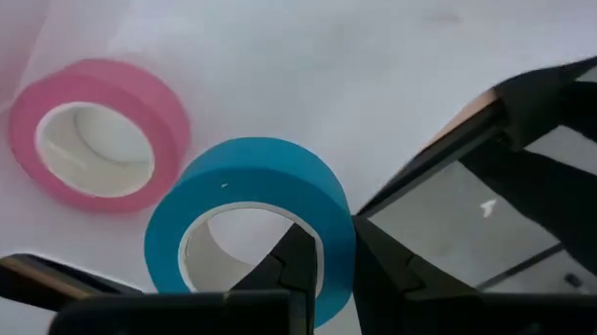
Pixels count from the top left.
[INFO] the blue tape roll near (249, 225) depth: 17.0cm
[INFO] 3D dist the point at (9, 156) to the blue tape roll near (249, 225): 12.0cm
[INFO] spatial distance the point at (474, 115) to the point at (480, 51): 3.3cm
